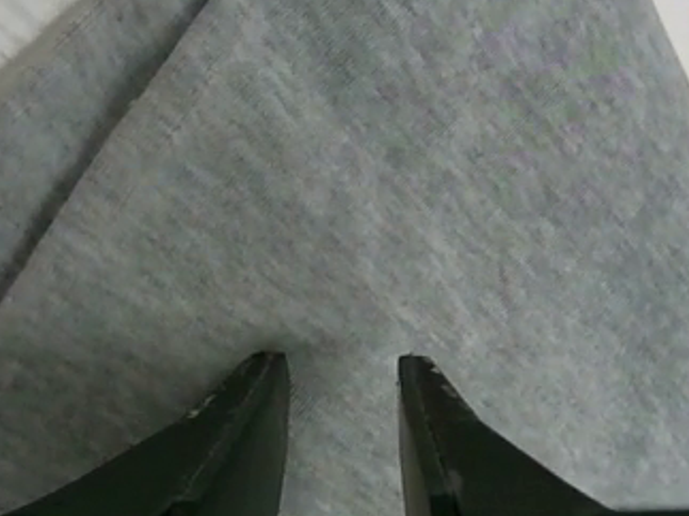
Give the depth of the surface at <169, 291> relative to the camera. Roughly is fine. 14 centimeters.
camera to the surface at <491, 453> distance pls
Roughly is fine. 9 centimeters.
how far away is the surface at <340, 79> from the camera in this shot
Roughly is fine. 15 centimeters.
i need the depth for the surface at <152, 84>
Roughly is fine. 13 centimeters.
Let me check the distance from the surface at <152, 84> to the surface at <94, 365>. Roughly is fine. 5 centimeters.
